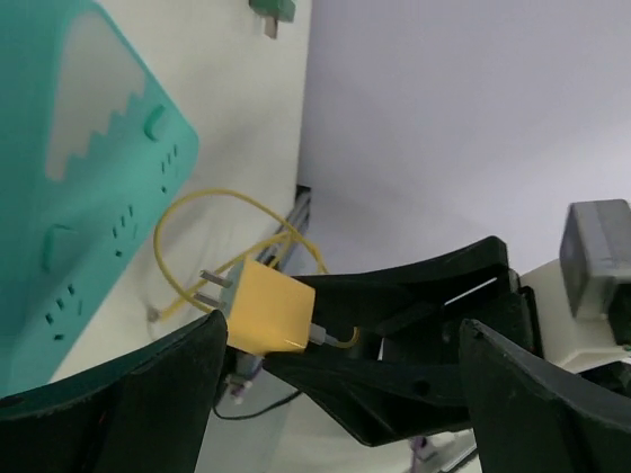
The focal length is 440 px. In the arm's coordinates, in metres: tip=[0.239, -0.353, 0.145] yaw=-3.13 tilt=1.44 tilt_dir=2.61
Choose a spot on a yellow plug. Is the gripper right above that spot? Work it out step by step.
Yellow plug: at (272, 310)
Going straight down, the gripper lands at: (69, 278)
Offset right in the picture ~ 0.004 m
Offset up in the picture ~ -0.063 m
Picture right, in the arm's axes = (cos(yaw), sin(yaw)) = (cos(-3.13), sin(-3.13)) = (-1.000, -0.012)
Picture up, in the arm's axes = (-sin(yaw), cos(yaw)) = (0.012, -1.000)
Move = offset right * picture right + offset up * picture up = 0.004 * (-1.000, -0.012) + (-0.063) * (0.012, -1.000) = (-0.005, 0.063) m
Goal = tip + move = (0.239, -0.353) + (-0.005, 0.063) = (0.234, -0.290) m
Distance to move = sqrt((-0.005)**2 + 0.063**2) = 0.063 m
Lined up (within 0.02 m)? 0.063 >= 0.02, so no
